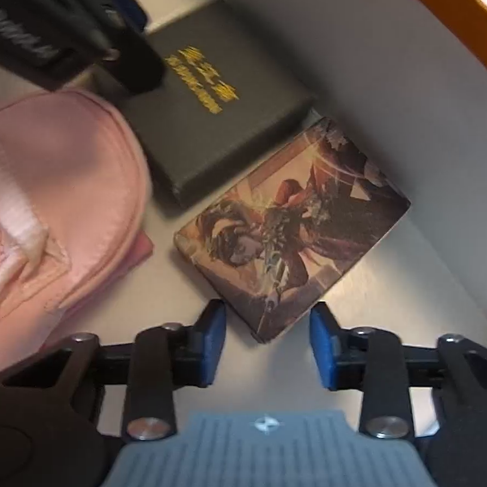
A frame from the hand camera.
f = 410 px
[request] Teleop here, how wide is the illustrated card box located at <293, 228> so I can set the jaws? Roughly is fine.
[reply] 5 centimetres
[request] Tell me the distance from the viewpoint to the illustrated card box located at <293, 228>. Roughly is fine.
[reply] 14 centimetres
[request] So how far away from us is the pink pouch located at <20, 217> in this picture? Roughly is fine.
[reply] 12 centimetres
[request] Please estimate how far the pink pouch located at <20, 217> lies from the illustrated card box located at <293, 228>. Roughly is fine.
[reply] 10 centimetres
